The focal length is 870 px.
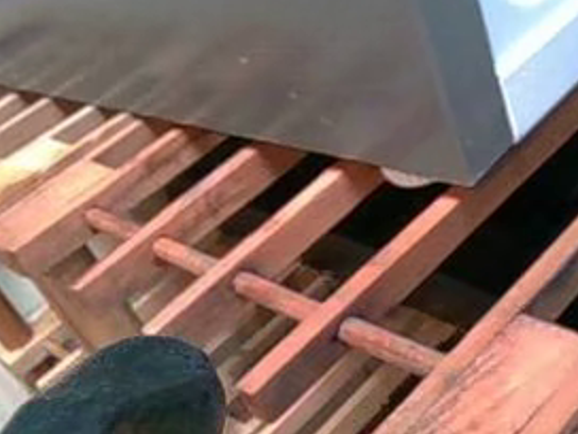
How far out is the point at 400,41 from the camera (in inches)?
8.84

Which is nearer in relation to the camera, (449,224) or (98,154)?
(449,224)

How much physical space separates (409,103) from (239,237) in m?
0.100

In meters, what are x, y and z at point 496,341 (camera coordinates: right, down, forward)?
(0.048, 0.029, 0.194)

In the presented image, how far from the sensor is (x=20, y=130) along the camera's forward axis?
1.440 feet

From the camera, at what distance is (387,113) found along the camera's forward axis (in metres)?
0.249

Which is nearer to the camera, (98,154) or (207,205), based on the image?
(207,205)

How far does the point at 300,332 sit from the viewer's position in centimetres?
22.9

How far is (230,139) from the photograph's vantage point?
1.150 feet

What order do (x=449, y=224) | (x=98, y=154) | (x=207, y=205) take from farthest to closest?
1. (x=98, y=154)
2. (x=207, y=205)
3. (x=449, y=224)

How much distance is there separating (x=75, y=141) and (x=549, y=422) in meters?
0.289

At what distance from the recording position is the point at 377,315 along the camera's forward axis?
0.237m

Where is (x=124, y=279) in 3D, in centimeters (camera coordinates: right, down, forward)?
(-5.5, 2.2, 30.0)

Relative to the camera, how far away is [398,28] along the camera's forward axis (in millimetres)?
222

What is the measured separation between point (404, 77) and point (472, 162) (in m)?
0.030

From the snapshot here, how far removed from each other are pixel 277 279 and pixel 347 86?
64mm

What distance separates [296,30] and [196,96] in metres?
0.085

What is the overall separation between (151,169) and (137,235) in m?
0.055

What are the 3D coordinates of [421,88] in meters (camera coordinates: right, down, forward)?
(0.036, -0.034, 0.231)

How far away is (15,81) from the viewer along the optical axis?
47.6 centimetres

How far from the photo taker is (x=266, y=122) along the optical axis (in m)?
0.303

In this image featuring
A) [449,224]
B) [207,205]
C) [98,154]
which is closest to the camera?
[449,224]
